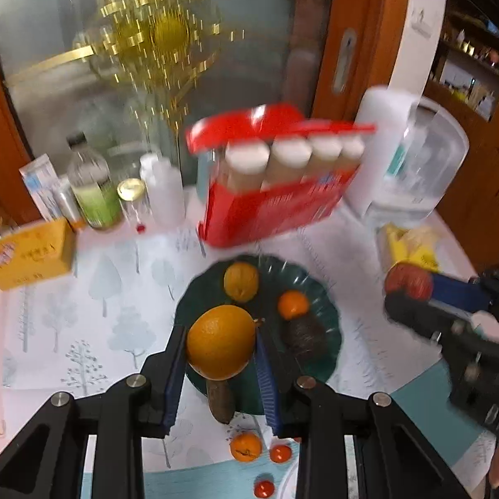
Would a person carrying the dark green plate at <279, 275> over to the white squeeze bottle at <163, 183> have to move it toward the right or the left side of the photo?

Left

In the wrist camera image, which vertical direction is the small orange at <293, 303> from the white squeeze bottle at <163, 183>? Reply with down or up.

Down

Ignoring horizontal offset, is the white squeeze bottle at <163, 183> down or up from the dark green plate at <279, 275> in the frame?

Up

